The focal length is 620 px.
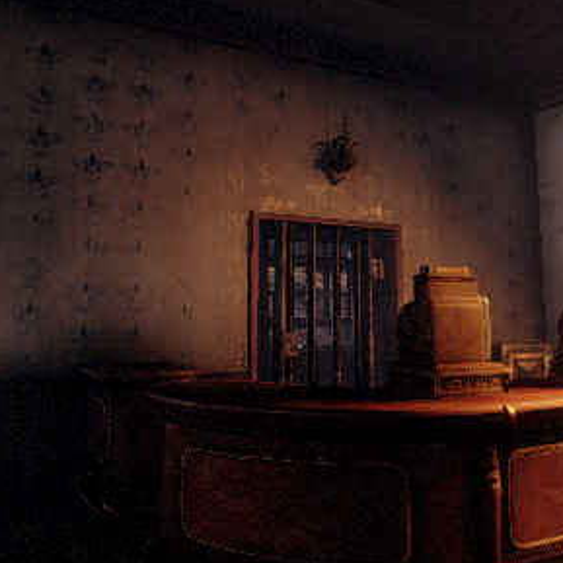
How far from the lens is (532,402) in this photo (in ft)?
9.21

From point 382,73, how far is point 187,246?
2726 mm

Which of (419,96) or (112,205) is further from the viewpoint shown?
(419,96)

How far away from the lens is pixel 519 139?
7.18 m

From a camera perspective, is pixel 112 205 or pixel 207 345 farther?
pixel 207 345

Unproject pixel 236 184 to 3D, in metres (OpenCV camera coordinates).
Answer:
(-0.40, -0.88, 5.45)

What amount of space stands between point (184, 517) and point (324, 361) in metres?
5.17

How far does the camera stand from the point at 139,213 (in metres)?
5.03

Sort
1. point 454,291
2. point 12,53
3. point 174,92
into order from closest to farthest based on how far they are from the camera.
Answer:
point 454,291 < point 12,53 < point 174,92

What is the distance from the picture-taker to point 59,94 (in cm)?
476

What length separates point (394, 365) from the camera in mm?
3115

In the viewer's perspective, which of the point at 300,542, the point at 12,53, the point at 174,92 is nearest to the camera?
the point at 300,542

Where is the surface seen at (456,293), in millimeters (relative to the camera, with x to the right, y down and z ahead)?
(846, 42, 3036)

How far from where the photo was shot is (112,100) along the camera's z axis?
4953 millimetres

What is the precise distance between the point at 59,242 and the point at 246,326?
1.70 metres

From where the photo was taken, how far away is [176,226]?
518 centimetres

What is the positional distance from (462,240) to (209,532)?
470 centimetres

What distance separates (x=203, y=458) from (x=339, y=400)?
68 cm

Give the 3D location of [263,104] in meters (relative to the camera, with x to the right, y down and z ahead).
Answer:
(-0.16, -1.65, 5.61)

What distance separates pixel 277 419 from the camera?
110 inches

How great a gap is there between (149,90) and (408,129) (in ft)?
9.06

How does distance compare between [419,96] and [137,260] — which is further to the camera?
[419,96]

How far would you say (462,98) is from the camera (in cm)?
679
